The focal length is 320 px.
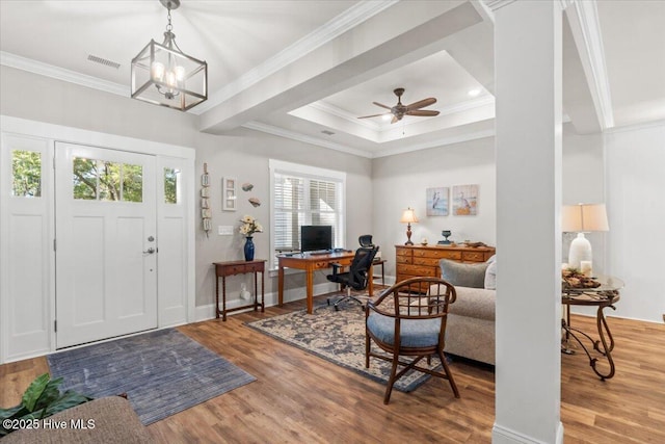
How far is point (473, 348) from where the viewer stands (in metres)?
2.83

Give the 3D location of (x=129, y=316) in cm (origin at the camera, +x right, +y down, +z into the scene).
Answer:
(-237, 111, 373)

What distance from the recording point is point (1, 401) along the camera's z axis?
7.78ft

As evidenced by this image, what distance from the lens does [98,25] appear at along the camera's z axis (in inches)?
104

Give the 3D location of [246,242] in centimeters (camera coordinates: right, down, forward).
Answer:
(-124, 30, 462)

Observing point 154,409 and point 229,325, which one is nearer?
point 154,409

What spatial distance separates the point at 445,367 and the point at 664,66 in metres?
3.47

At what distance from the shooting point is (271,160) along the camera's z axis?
5.13m

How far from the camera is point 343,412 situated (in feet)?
7.19

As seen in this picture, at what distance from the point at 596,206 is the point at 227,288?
464 cm

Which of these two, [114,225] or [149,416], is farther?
[114,225]

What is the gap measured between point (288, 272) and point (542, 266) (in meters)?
4.13

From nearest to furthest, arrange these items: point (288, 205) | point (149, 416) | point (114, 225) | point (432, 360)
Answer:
point (149, 416), point (432, 360), point (114, 225), point (288, 205)

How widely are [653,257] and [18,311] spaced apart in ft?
24.4

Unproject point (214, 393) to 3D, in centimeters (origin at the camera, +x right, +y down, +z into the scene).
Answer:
(-90, 131, 244)

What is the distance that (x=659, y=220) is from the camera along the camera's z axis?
4230 millimetres

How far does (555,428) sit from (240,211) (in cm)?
418

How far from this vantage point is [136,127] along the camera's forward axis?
3.81 metres

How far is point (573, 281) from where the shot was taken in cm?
274

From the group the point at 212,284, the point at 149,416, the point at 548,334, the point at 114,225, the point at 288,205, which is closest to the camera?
the point at 548,334

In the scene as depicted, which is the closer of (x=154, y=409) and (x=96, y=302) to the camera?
(x=154, y=409)

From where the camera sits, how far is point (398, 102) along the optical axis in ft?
14.3

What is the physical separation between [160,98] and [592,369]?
17.9ft
